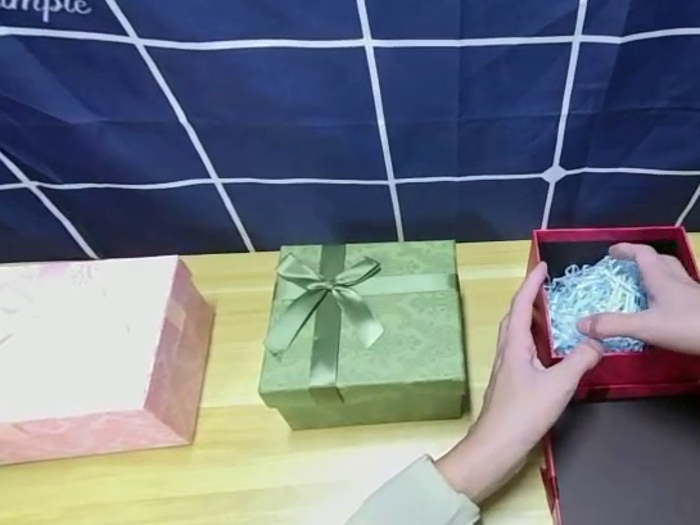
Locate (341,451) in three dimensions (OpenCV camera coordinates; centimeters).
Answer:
(-0.6, 18.2, 53.7)

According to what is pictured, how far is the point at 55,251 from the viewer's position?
2.305 feet

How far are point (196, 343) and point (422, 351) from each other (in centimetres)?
21.8

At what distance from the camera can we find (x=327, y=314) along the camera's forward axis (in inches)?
19.57

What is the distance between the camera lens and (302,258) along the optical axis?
0.54 meters

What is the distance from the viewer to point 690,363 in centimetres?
46.6

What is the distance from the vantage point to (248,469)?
53.5 centimetres

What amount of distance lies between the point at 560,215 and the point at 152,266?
38.4 centimetres

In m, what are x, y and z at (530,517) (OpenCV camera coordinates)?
(0.142, 0.232, 0.464)

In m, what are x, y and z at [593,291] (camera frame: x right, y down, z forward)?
(0.211, 0.028, 0.497)

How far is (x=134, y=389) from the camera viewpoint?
0.49 meters

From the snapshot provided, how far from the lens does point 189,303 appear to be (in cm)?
57.6

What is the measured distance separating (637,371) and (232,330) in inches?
15.05

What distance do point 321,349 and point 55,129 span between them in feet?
0.93

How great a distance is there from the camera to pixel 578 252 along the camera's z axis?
560mm

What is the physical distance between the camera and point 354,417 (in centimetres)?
50.4
